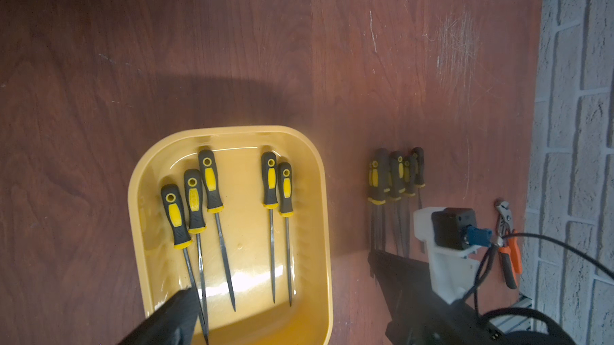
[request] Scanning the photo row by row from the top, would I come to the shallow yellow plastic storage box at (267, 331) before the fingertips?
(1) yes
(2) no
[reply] 2
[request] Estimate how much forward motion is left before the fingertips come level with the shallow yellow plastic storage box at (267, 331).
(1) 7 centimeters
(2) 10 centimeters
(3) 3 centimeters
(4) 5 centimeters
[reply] 2
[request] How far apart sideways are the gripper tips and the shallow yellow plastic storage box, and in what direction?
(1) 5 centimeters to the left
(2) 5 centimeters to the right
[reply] 1
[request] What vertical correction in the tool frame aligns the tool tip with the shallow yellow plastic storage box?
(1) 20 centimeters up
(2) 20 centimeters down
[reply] 2
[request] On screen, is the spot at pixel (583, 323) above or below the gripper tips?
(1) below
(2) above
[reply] 1
